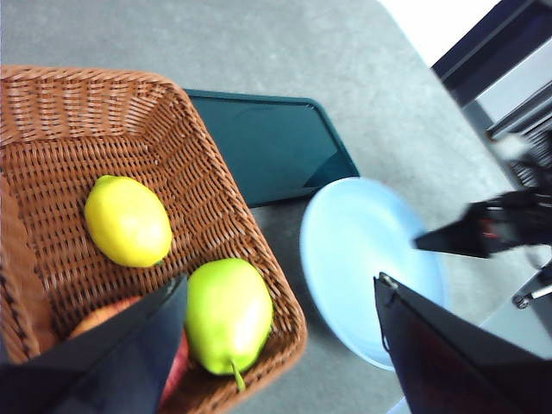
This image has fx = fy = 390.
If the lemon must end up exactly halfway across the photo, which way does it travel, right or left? right
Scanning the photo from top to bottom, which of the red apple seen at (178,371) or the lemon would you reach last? the red apple
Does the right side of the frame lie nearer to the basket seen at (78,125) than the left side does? no
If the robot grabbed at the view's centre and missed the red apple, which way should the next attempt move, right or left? left
